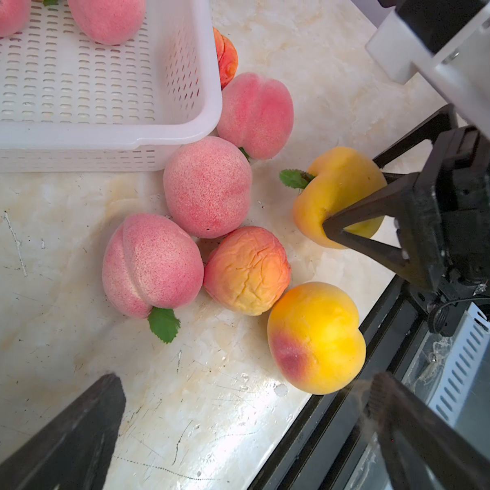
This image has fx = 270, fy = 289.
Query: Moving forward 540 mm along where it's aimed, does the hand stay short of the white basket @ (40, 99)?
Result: No
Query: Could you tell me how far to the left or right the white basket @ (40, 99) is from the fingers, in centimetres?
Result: 19.9 cm left
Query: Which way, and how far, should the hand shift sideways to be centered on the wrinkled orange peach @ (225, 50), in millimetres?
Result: 18 mm left
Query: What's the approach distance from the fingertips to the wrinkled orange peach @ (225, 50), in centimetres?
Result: 28.0 cm
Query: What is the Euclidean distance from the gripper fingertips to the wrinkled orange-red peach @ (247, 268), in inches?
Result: 4.7 in
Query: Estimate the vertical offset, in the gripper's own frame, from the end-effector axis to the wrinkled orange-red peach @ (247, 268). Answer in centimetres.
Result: 2.8 cm down
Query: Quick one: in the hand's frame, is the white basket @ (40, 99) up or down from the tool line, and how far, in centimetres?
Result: 7.8 cm up
